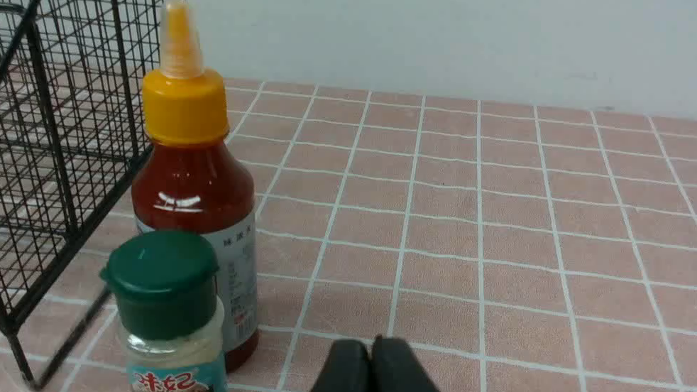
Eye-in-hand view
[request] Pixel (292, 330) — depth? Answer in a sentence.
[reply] As far as I can tell, pixel (292, 330) is 13.8 inches from the camera.
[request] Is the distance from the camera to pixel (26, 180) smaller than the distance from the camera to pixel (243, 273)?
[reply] Nope.
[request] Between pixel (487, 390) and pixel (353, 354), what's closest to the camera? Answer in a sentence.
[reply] Between pixel (487, 390) and pixel (353, 354), the one that comes first in depth is pixel (353, 354).
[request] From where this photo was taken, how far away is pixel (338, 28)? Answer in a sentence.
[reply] The distance between the lens and pixel (338, 28) is 22.8 inches.
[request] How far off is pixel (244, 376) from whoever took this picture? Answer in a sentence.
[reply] From the lens, pixel (244, 376) is about 12.7 inches away.
